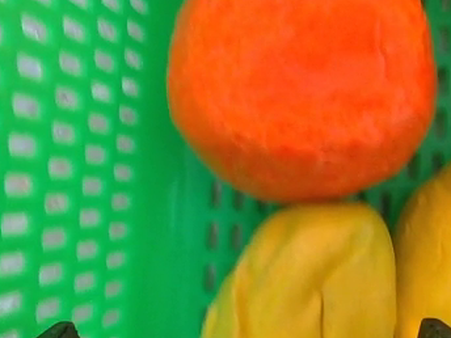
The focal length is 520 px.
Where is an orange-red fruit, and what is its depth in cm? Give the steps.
Position in the image: (303, 72)
Edges: (167, 85), (431, 46)
Apparent span = sqrt((431 - 167)**2 + (85 - 46)**2) = 267 px
Real span ~ 5.4 cm
Distance from the camera = focal length * real span / apparent span = 520 * 5.4 / 267 = 10.5 cm
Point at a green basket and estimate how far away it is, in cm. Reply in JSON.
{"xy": [9, 187], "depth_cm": 8.9}
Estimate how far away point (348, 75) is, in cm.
9.9
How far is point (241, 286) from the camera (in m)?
0.106
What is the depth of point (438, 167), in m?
0.133
